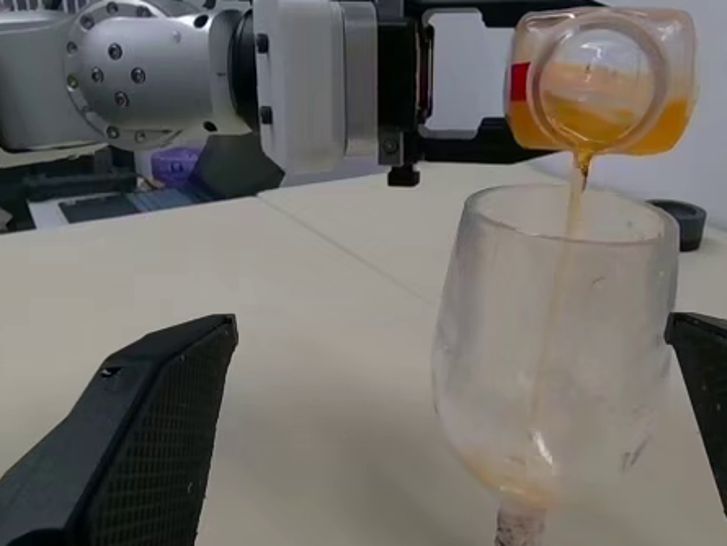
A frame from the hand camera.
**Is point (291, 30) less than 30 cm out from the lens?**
Yes.

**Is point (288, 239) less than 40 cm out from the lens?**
No.

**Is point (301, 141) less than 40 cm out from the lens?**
Yes.

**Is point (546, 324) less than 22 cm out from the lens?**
Yes.

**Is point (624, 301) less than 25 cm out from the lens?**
Yes.

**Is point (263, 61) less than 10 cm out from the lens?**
No.

